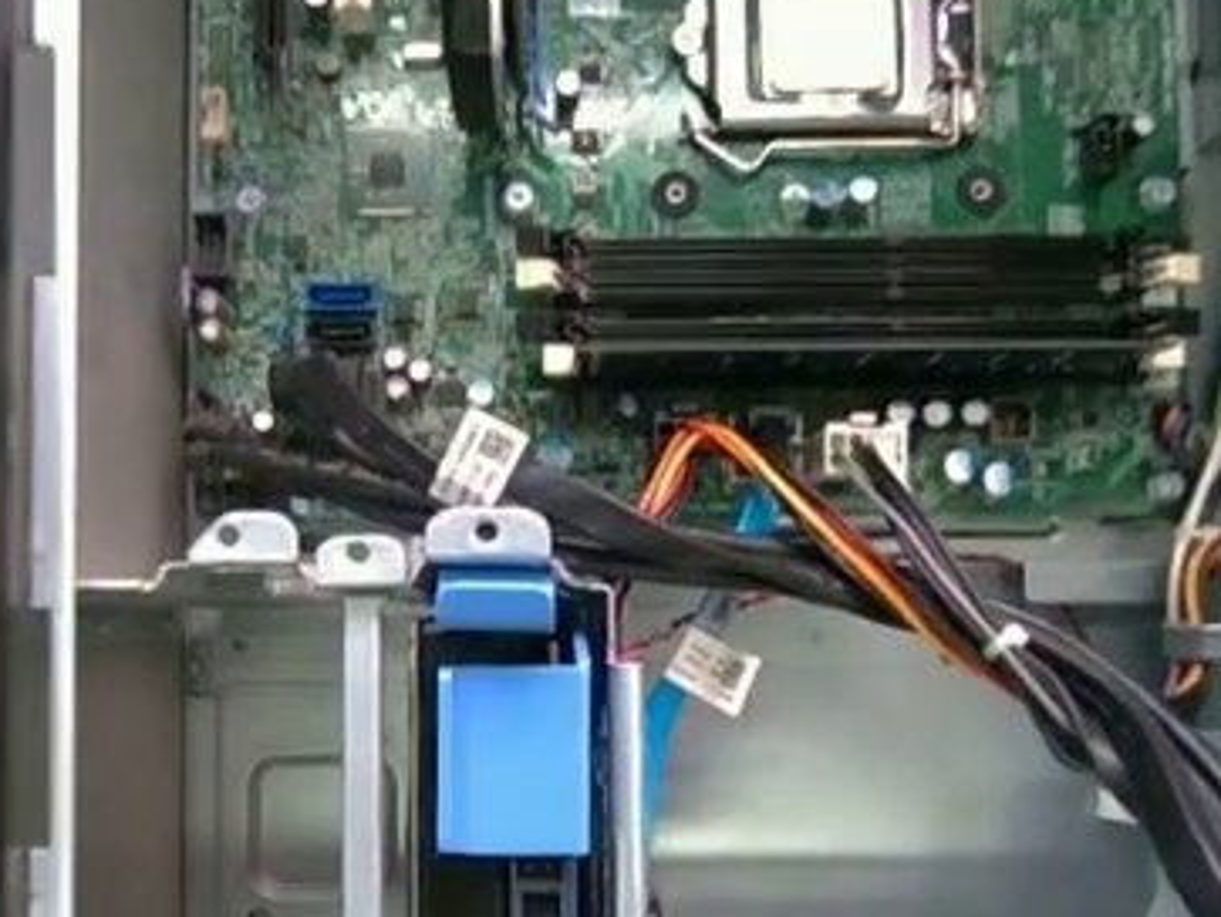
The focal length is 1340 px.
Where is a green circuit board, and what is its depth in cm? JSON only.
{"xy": [338, 166], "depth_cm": 32.9}
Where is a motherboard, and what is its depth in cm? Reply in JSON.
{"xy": [645, 96], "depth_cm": 32.9}
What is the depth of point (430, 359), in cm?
32.5
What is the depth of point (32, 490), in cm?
17.6
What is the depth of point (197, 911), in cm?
33.6
